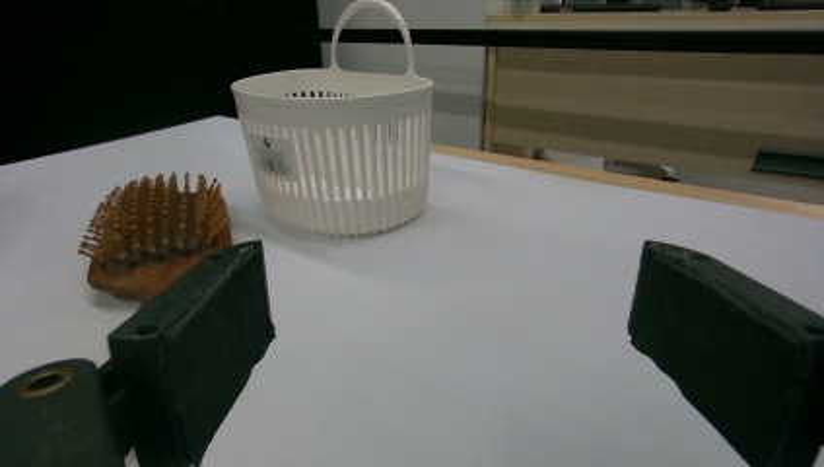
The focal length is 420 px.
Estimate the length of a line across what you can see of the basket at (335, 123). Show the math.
True size ≈ 13.6 cm
Opposite edges: (247, 148), (429, 100)
Size in pixels = sqrt((429 - 247)^2 + (148 - 100)^2) = 188 px
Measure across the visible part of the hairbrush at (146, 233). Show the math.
True size ≈ 11.3 cm
Opposite edges: (88, 273), (218, 184)
Size in pixels = sqrt((218 - 88)^2 + (273 - 184)^2) = 158 px
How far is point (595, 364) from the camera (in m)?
0.197
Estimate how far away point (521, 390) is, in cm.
18.5
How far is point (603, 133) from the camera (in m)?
1.351
